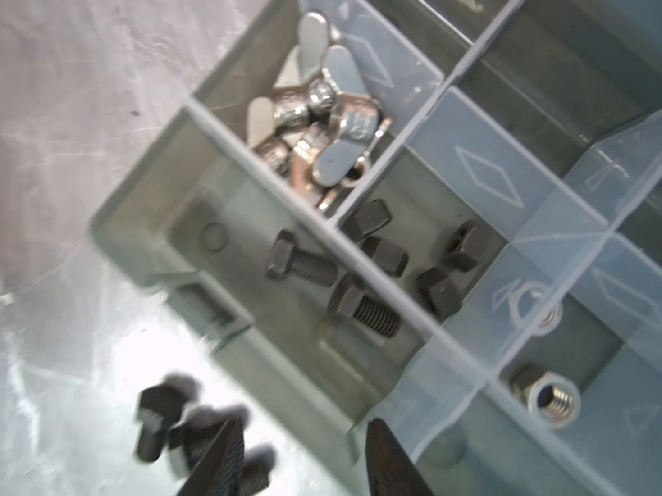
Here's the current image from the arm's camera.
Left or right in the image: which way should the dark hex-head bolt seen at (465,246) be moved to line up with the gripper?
Left
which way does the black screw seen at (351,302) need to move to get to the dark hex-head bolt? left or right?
Right
